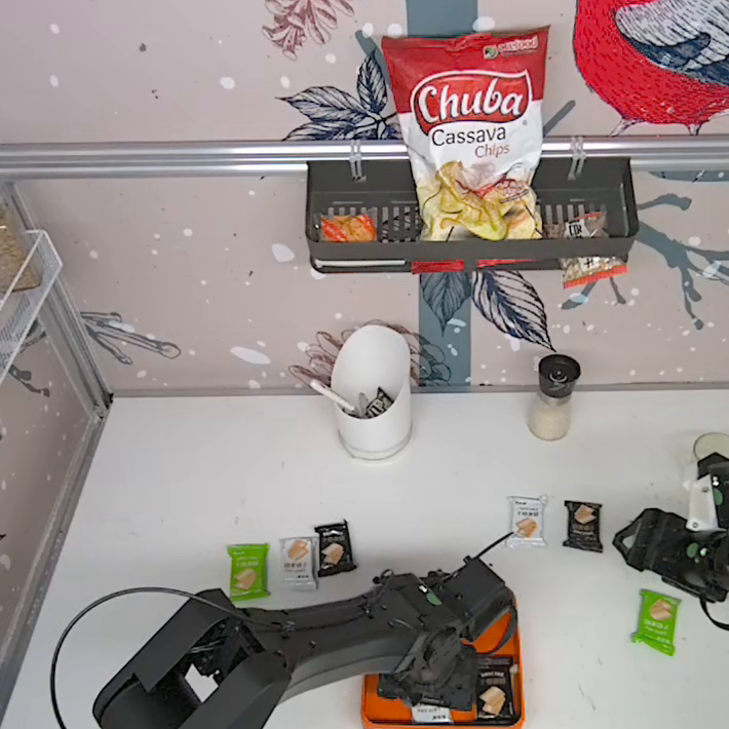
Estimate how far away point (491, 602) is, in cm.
74.3
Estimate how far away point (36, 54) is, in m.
0.89
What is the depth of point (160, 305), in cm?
114.3
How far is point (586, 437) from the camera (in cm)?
117.7
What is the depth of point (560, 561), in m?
1.04
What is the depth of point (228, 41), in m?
0.87
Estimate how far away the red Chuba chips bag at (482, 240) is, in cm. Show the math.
Endpoints: (421, 240), (542, 240)
Real size ≈ 14.6 cm
Apparent size = 542 - 421 = 121 px
Focal length ≈ 750 px
Depth = focal length × real size / apparent size = 750 × 14.6 / 121 = 90.5 cm
